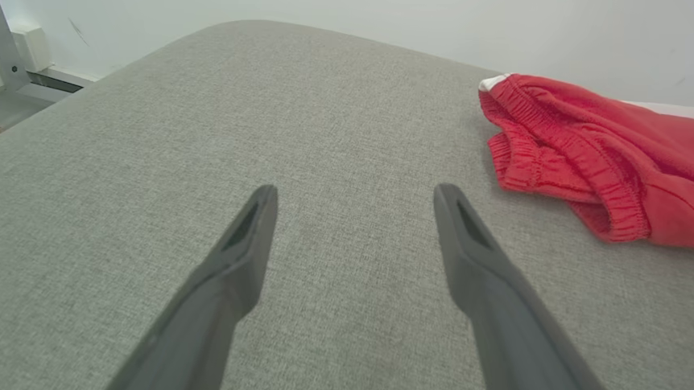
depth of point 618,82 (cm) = 54
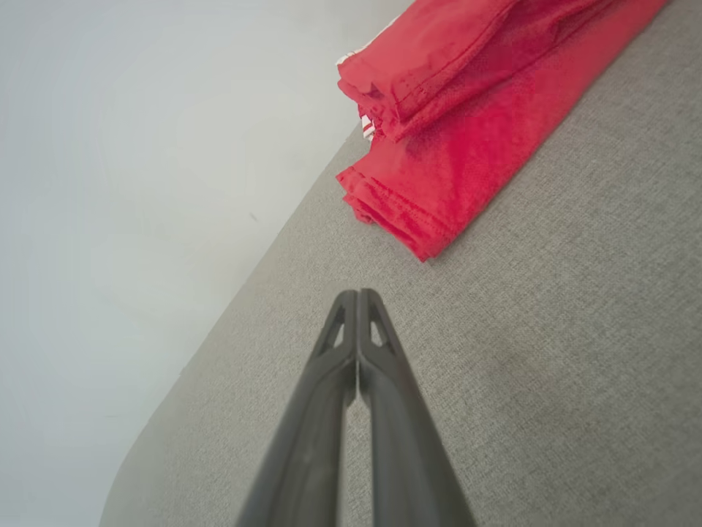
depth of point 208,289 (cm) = 65
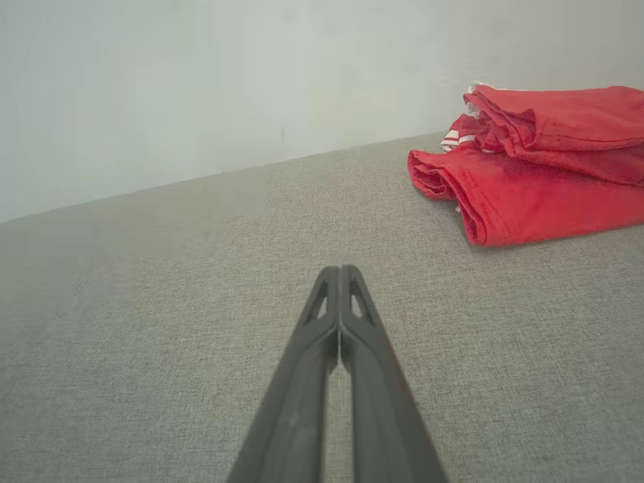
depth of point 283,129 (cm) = 61
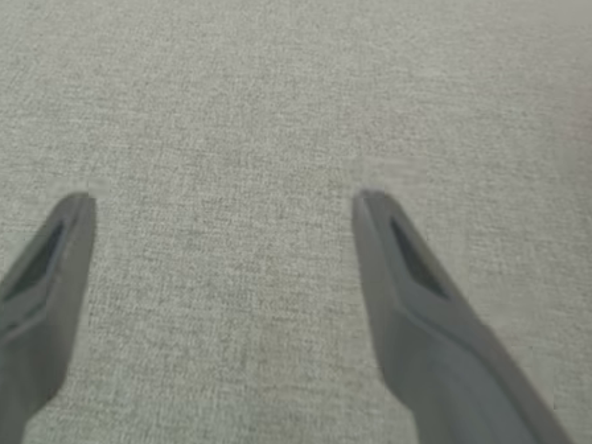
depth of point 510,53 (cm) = 31
